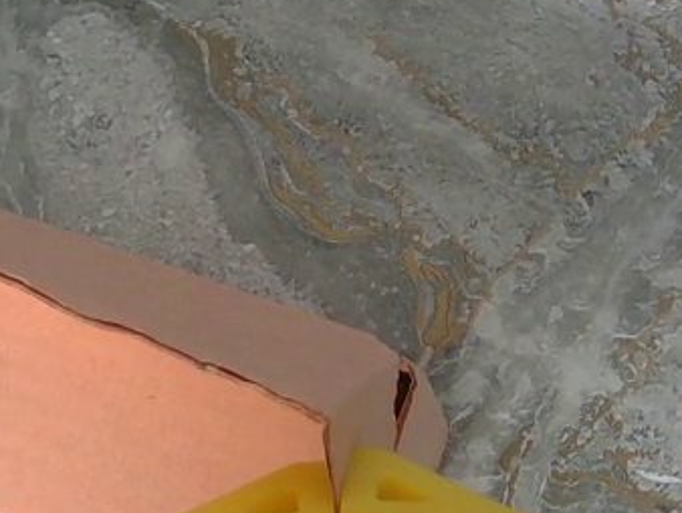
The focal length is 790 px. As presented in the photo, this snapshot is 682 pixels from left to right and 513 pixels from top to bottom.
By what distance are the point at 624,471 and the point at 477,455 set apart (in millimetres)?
36

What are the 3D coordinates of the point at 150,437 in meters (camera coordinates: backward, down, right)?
(-0.117, 0.026, -0.028)

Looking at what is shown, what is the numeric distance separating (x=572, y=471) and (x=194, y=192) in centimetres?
12.9

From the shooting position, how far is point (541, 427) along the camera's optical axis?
0.206 meters

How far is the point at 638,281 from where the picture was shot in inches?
8.14

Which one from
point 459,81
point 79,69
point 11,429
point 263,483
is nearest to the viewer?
point 263,483

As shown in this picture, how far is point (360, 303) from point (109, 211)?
83 mm

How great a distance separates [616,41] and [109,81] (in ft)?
0.506

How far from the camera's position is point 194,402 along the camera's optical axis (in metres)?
0.114

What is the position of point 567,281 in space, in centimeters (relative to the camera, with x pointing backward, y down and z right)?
(-21.0, 0.6, 6.0)

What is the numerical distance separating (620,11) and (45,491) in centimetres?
18.9

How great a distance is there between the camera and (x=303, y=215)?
8.96 inches

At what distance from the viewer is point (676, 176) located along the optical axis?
8.24 inches

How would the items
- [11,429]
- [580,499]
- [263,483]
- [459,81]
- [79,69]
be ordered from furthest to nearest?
[79,69]
[459,81]
[580,499]
[11,429]
[263,483]

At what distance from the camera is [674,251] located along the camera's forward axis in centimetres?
20.6

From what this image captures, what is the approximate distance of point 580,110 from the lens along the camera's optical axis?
21.7 cm

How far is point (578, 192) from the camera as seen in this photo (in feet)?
0.701

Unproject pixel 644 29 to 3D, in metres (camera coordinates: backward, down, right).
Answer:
(-0.217, -0.064, 0.085)

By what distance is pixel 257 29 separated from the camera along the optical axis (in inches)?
9.46

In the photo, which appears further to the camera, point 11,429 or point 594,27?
point 594,27

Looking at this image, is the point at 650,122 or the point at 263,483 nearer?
the point at 263,483

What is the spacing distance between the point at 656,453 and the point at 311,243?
10.4 cm
